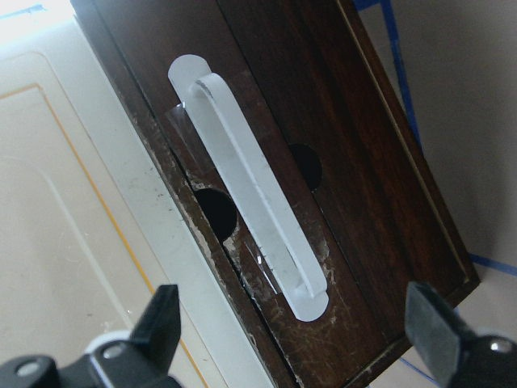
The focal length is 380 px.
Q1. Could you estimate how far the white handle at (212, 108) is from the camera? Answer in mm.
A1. The depth is 247 mm.

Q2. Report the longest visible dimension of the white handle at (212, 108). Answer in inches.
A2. Estimated 8 in.

